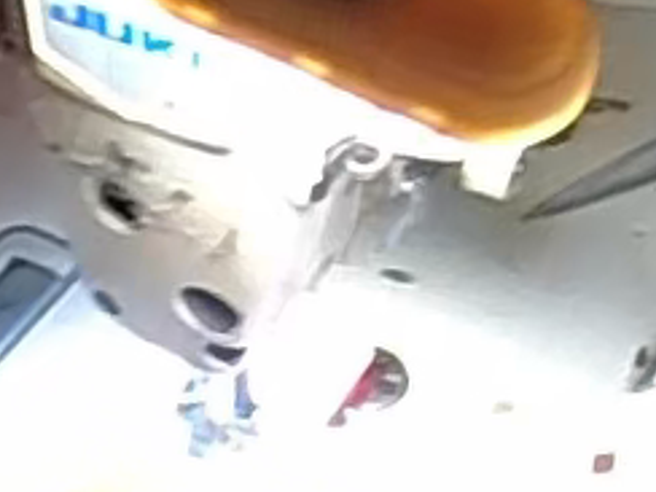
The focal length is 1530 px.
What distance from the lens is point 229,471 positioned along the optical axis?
1.458ft

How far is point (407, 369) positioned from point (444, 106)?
24.9 centimetres

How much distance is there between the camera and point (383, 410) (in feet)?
1.536

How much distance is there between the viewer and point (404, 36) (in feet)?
0.779

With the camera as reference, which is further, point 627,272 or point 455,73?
point 627,272

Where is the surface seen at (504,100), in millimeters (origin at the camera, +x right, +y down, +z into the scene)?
(27, -22, 237)

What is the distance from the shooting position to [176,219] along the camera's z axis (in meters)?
0.346

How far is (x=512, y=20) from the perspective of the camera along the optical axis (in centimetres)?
24.1

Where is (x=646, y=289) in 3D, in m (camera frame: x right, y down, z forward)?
(0.101, 0.013, 0.503)

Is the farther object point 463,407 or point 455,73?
point 463,407

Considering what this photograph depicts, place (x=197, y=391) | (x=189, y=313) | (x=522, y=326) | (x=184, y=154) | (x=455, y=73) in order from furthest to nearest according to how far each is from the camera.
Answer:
(x=522, y=326)
(x=197, y=391)
(x=189, y=313)
(x=184, y=154)
(x=455, y=73)

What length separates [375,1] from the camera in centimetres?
24.0

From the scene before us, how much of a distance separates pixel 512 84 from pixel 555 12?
0.048 ft

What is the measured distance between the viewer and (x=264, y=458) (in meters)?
0.454

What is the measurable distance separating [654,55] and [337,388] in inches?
7.95

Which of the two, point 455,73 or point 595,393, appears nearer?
point 455,73

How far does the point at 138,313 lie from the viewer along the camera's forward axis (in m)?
0.397

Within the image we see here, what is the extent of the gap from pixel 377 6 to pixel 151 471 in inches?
9.41

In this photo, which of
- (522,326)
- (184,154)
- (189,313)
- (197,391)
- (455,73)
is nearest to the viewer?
(455,73)

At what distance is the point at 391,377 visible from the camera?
18.75 inches

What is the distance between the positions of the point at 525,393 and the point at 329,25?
255 millimetres

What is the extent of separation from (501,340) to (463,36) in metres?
0.257

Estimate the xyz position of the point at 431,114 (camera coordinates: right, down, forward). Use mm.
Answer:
(16, -21, 240)
